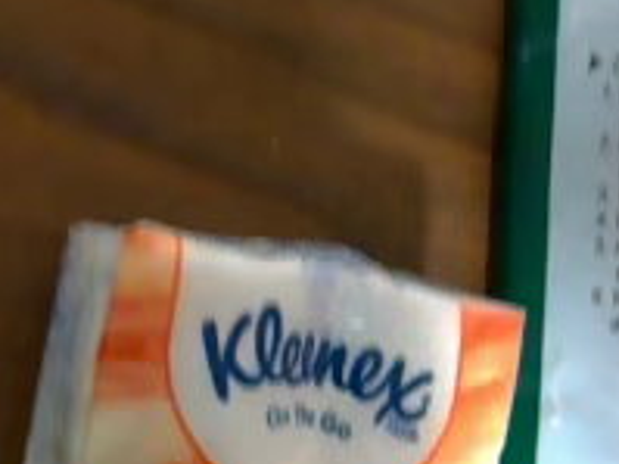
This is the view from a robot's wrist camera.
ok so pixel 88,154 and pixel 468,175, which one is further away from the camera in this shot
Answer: pixel 468,175
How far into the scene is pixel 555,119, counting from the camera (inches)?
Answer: approximately 6.0in
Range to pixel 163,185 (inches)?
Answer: approximately 5.1in
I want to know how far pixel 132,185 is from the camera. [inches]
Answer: approximately 5.1in
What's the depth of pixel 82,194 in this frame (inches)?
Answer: approximately 5.0in
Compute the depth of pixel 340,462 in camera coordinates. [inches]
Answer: approximately 4.3in
